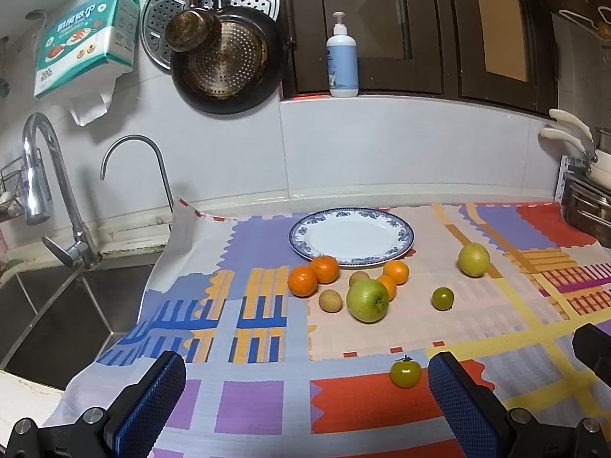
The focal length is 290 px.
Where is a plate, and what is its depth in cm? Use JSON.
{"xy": [351, 234], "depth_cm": 52.6}
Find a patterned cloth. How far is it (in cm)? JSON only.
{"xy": [261, 404], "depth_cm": 25.3}
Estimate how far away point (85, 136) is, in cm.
49.6
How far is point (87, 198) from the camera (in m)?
0.584
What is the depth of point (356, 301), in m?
0.320
